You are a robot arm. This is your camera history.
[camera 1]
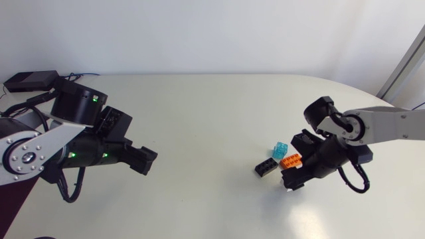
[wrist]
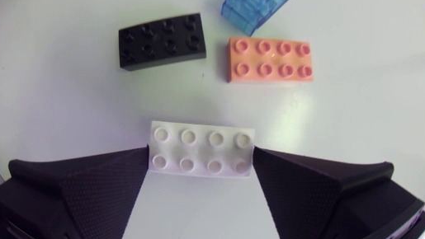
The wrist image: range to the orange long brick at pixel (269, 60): 120 millimeters.
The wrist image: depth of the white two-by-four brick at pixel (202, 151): 112 millimeters.
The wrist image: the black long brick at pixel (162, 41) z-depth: 117 millimeters.
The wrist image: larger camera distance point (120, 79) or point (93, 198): Point (120, 79).
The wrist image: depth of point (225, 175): 113 millimeters.
